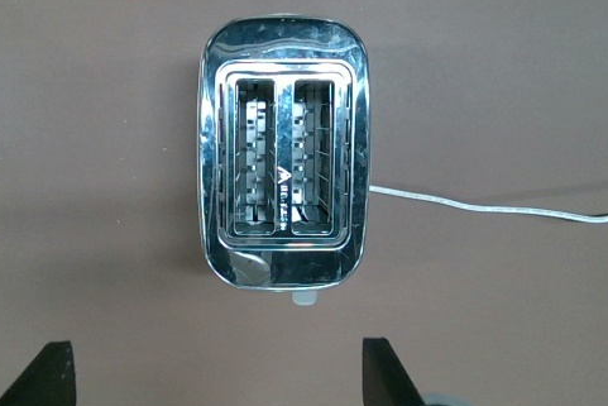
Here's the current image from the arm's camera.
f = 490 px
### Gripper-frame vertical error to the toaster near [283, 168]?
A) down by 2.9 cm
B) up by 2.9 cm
B)

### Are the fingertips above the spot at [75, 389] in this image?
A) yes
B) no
A)

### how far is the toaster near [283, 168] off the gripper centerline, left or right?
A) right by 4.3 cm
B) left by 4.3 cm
A)

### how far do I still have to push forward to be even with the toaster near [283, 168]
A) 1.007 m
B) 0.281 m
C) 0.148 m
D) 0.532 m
B)

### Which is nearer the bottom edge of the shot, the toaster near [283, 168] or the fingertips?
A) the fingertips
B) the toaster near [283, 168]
A)

